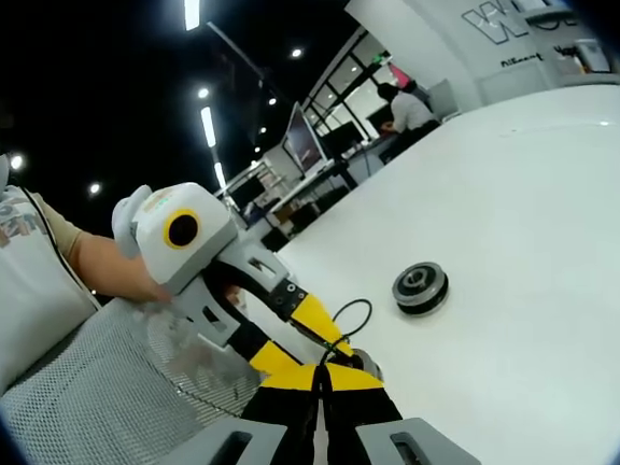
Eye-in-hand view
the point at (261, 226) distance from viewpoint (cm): 359.5
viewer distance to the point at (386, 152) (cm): 194.7
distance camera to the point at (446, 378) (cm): 8.9
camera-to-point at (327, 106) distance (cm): 397.2
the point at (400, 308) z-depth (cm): 15.4
